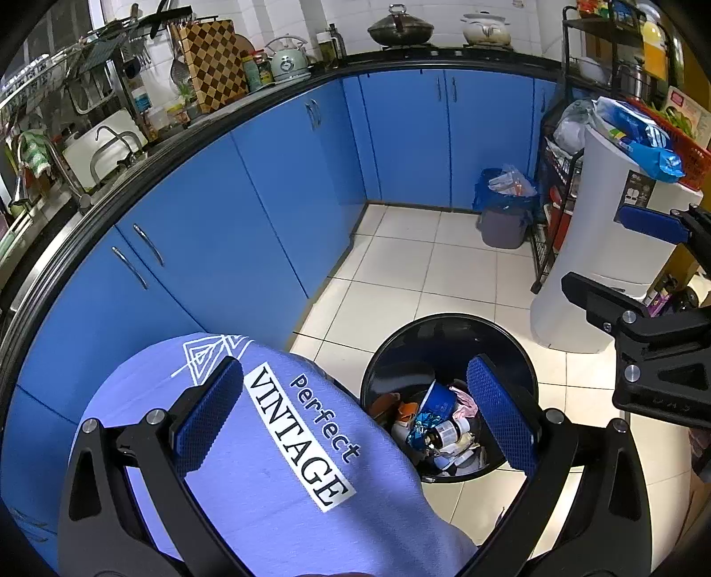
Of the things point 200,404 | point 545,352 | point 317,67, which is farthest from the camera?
point 317,67

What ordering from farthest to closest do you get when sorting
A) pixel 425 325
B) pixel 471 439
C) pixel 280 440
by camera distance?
pixel 471 439 > pixel 425 325 > pixel 280 440

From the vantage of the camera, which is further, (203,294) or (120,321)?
(203,294)

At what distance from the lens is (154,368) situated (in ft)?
0.986

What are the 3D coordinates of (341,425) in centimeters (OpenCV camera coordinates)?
(-1.1, 12.6, 22.0)

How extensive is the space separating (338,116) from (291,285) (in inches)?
28.77

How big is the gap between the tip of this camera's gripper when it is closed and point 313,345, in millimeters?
877

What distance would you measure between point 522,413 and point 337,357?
0.890m

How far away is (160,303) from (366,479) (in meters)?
0.520

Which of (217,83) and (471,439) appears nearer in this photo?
(471,439)

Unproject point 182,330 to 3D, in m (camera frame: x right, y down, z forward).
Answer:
(-0.393, 0.106, 0.532)

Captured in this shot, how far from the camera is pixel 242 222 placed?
0.669m

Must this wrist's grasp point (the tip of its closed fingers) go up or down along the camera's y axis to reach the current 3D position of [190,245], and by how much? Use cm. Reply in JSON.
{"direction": "up", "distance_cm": 12.1}

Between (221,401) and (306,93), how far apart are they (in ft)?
3.220

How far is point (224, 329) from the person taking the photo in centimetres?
66.3

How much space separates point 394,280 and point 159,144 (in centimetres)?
104.4

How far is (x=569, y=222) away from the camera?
0.625 metres

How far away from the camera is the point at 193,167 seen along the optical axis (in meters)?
0.488

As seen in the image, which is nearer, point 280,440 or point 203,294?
point 280,440

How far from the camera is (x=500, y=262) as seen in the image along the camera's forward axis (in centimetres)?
104.6

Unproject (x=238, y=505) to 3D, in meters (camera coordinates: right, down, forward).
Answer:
(-0.108, 0.209, 0.176)

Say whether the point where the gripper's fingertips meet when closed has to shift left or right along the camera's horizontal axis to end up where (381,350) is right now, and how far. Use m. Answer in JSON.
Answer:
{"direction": "right", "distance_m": 0.035}

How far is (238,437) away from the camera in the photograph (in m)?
0.226

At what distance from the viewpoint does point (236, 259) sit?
26.49 inches

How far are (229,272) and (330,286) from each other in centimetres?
54.3

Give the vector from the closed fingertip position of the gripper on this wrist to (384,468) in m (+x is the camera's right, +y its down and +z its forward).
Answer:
(0.025, 0.118, 0.057)

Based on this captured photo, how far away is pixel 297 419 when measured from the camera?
9.10 inches
